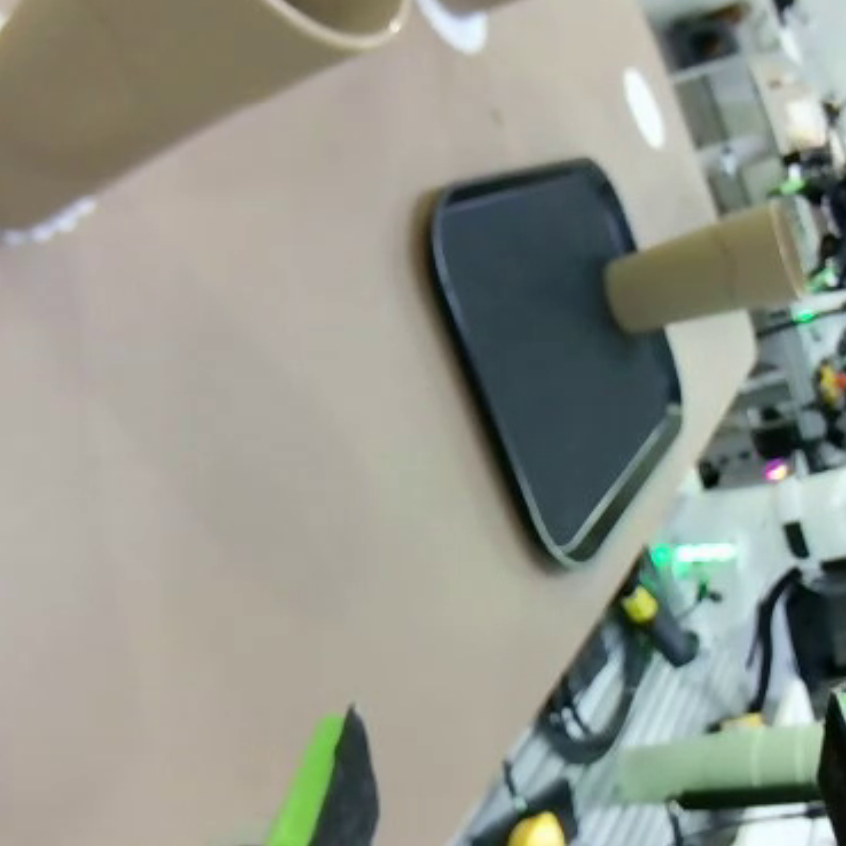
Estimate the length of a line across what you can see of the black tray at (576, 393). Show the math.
Actual size ~ 26.1 cm
Edges: (505, 178), (620, 514)
Apparent size = sqrt((620 - 505)**2 + (514 - 178)**2) = 355 px
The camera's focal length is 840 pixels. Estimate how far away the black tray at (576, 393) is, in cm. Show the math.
Depth = focal length * actual size / apparent size = 840 * 26.1 / 355 = 61.8 cm
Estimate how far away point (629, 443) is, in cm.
68.2
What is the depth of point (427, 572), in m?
0.43
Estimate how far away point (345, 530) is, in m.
0.38
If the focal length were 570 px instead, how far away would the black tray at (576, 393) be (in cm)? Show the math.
Depth = focal length * actual size / apparent size = 570 * 26.1 / 355 = 41.9 cm
